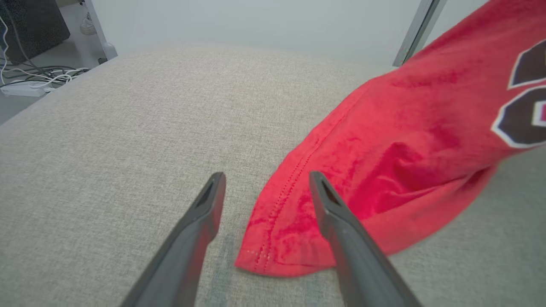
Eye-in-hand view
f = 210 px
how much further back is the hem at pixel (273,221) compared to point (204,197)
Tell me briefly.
About 5.5 cm further away.
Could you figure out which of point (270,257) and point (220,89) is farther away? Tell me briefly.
Point (220,89), it's more distant.
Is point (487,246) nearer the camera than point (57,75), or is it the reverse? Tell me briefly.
It's point (487,246).
